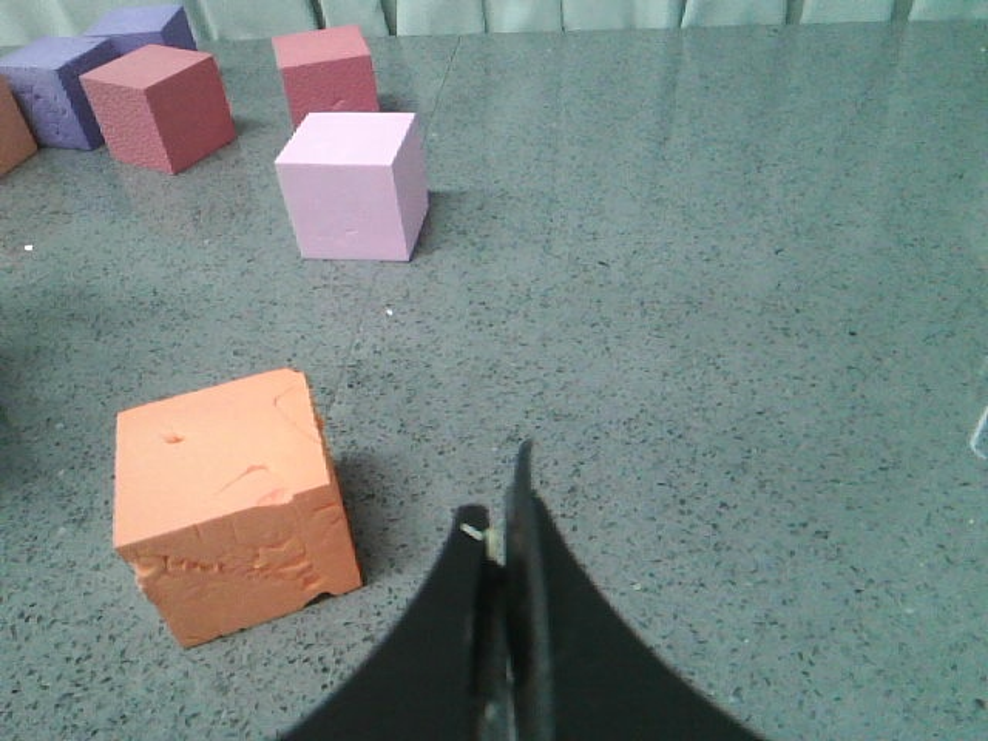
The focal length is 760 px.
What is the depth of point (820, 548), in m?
0.275
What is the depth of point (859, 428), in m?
0.316
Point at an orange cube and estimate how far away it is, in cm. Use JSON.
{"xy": [233, 500], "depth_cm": 23.1}
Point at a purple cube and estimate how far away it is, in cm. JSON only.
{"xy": [62, 85], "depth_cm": 52.0}
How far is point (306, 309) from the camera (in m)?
0.397
